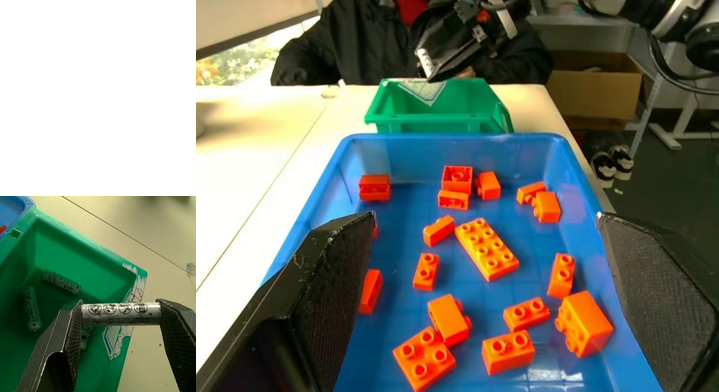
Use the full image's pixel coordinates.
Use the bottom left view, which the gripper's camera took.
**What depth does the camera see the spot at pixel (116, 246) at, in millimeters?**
261 mm

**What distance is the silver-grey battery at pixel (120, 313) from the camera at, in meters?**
0.096 m

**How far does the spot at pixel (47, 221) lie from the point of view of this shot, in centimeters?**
14.1 cm

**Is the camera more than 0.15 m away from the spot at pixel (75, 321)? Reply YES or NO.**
NO

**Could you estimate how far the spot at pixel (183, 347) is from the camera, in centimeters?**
6.9 cm

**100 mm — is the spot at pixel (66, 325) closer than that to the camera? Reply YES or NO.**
YES

